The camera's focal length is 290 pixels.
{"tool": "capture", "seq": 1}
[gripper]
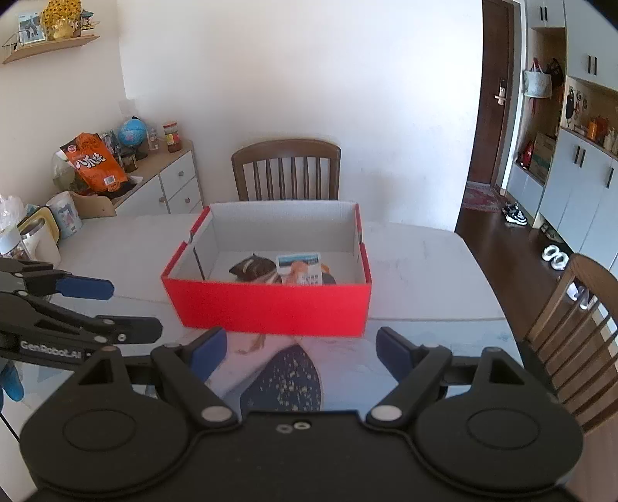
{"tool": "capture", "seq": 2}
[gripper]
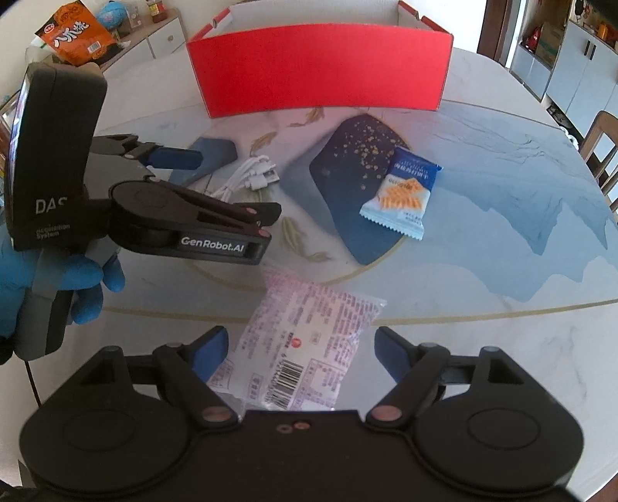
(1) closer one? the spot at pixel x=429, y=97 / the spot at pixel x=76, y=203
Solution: spot at pixel x=76, y=203
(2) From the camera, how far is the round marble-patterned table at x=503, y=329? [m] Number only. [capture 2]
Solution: 0.167
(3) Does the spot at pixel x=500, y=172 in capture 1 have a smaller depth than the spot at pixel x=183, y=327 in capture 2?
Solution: no
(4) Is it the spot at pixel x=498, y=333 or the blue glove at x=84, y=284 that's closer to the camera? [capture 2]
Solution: blue glove at x=84, y=284
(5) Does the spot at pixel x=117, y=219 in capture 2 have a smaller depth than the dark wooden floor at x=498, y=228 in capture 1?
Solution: yes
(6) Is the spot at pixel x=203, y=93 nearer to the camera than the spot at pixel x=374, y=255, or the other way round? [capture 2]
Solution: spot at pixel x=374, y=255
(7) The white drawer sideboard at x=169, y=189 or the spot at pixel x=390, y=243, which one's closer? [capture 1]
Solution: spot at pixel x=390, y=243
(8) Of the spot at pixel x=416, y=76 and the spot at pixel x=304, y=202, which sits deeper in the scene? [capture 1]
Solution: spot at pixel x=416, y=76
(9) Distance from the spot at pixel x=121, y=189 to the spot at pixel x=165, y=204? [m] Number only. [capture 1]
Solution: 0.263
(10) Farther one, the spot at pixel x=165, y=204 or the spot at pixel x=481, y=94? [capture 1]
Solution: spot at pixel x=481, y=94
